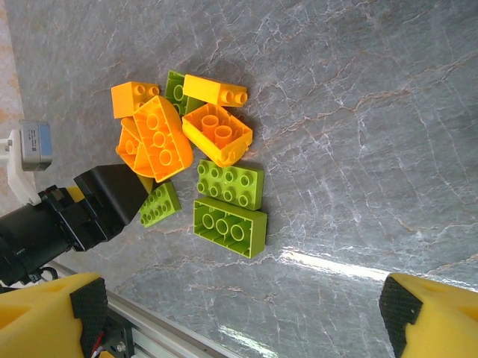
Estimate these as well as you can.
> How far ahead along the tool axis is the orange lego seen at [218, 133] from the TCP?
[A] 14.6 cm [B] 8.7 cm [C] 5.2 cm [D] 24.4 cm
A
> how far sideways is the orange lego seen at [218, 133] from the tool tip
Left by 1.8 cm.
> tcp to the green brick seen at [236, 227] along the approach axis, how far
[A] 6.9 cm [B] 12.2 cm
B
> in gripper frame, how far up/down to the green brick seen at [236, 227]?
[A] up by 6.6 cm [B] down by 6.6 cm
B
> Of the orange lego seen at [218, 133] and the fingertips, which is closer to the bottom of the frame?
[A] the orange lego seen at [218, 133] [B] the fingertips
B
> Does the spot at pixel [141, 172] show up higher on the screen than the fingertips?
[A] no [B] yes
B
